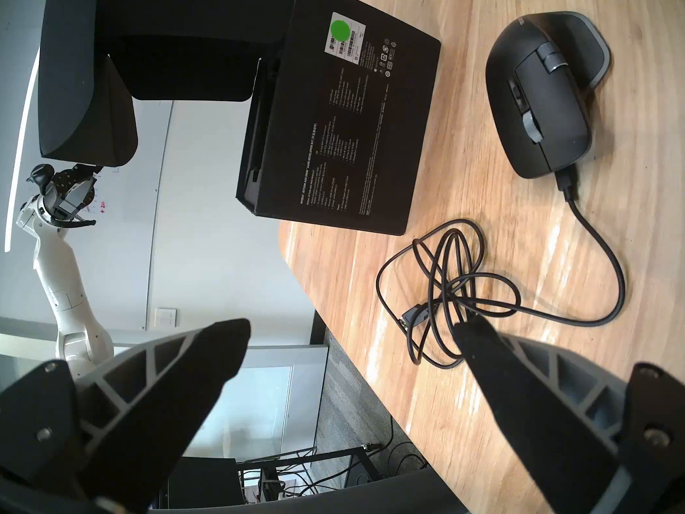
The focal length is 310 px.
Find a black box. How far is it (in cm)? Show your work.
Position in the image: (338, 118)
Edge pixels: (317, 223), (360, 1)
Apparent span = √((360 − 317)² + (223 − 1)²) = 226 px
Real span ≈ 20.7 cm
Depth = focal length × real span / apparent span = 310 × 20.7 / 226 = 28.4 cm
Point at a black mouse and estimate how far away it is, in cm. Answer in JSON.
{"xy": [548, 60], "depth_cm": 15.5}
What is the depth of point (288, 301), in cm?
224.5
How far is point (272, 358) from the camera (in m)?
2.148
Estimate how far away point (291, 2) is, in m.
0.249
